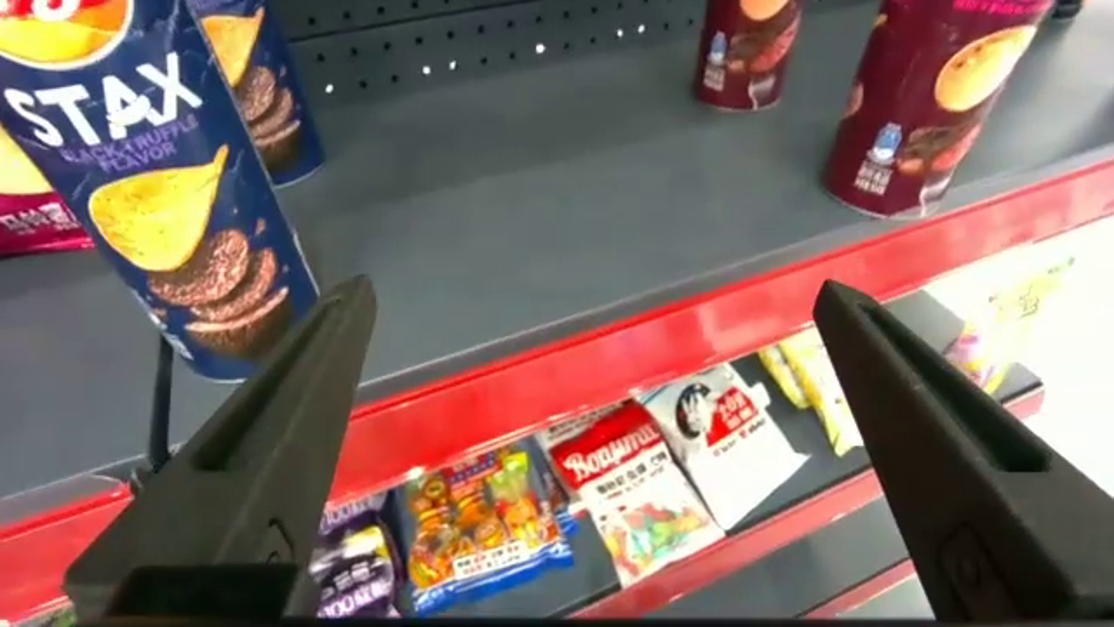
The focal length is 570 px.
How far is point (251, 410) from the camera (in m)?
0.090
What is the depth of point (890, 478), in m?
0.102
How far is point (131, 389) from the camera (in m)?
0.254
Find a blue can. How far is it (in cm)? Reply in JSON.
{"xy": [117, 105], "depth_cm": 16.0}
